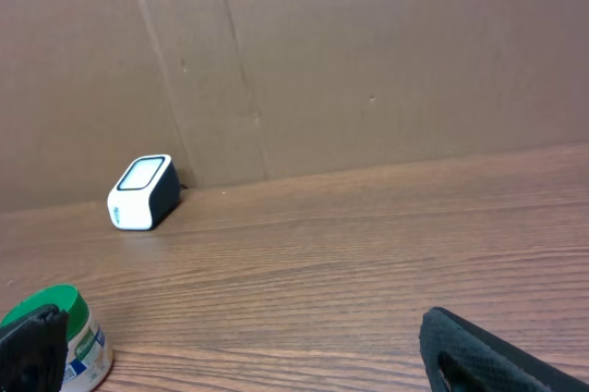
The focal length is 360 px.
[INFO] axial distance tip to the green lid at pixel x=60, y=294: 177 millimetres
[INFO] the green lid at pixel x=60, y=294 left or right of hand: left
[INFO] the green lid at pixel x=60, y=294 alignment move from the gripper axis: left by 173 millimetres, down by 142 millimetres
